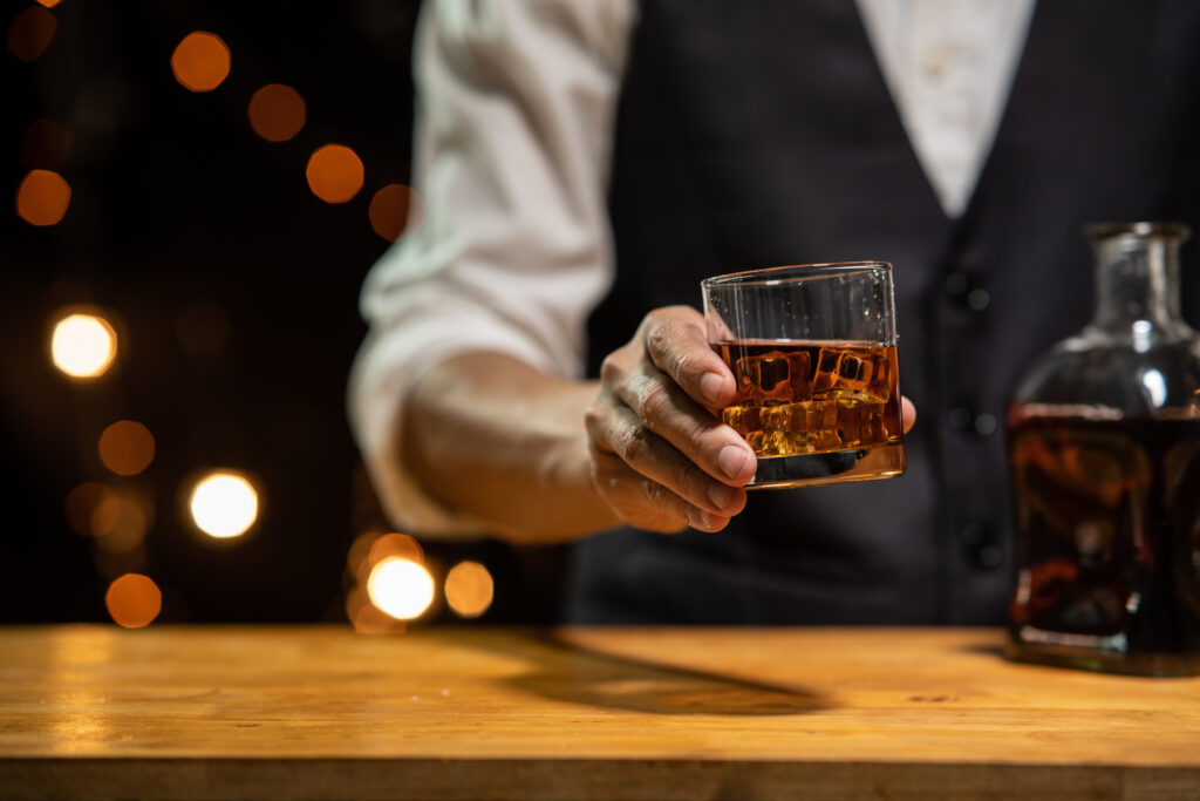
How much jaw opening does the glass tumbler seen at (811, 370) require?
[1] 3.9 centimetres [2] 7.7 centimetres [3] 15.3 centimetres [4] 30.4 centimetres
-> [2] 7.7 centimetres
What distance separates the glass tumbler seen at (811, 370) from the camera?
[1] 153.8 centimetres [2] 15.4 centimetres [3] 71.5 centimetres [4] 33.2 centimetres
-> [3] 71.5 centimetres
